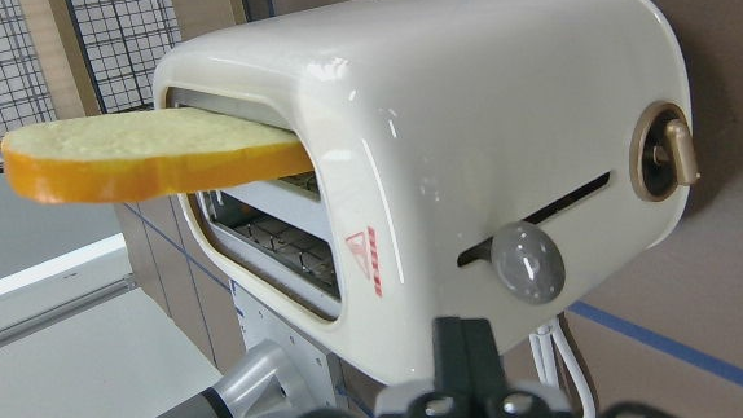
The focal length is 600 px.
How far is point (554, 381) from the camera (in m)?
0.374
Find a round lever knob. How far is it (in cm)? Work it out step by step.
Pixel: (527, 262)
Edges: (509, 224), (547, 302)
Span in the image = √((547 - 509)² + (302 - 224)²) = 87 px
Physical span ≈ 2.4 cm
Depth = focal length · physical span / span in the image = 600 · 2.4 / 87 = 16.6 cm
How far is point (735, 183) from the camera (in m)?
0.262
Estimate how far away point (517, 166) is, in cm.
18.7
